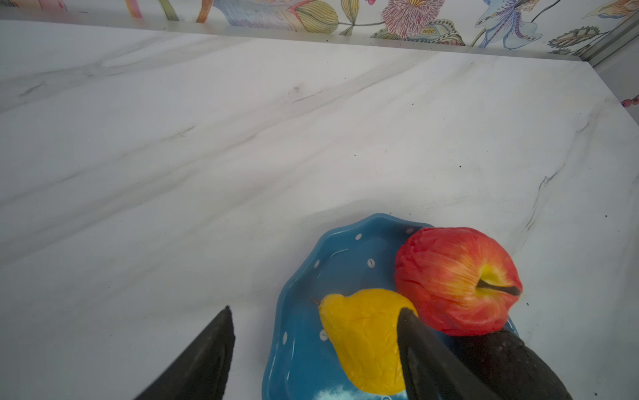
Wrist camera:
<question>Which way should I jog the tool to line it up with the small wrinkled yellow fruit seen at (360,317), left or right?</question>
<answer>Right.</answer>
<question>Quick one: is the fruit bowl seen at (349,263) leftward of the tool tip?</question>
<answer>No.</answer>
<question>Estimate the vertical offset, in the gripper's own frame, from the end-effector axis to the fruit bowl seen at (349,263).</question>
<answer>Down by 42 mm.</answer>
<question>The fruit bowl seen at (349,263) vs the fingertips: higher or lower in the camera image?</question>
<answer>Higher.</answer>
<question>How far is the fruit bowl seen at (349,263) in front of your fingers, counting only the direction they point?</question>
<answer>~78 mm.</answer>
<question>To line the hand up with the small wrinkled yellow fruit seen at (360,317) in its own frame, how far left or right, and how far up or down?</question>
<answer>Right by 25 mm, down by 26 mm.</answer>
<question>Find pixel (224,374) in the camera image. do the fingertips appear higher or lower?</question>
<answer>Higher.</answer>
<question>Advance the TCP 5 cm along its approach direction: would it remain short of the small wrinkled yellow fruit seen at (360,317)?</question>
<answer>No.</answer>
